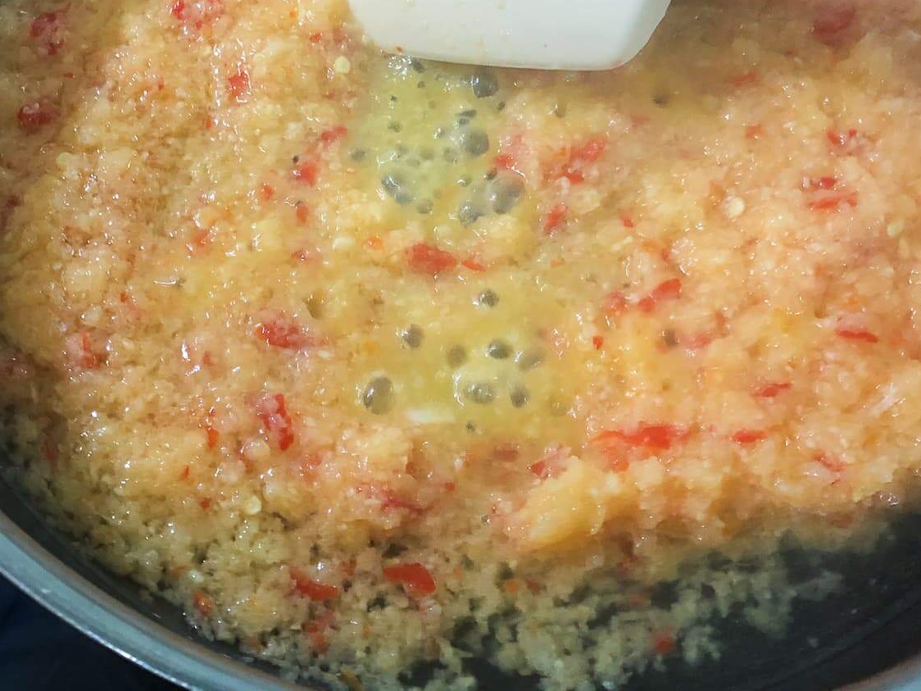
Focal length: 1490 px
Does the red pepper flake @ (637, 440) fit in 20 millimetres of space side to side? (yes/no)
yes
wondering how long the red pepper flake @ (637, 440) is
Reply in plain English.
A ruler laid along the red pepper flake @ (637, 440) would read about 20 millimetres.
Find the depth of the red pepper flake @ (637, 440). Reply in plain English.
The camera sees the red pepper flake @ (637, 440) at a depth of 345 millimetres.
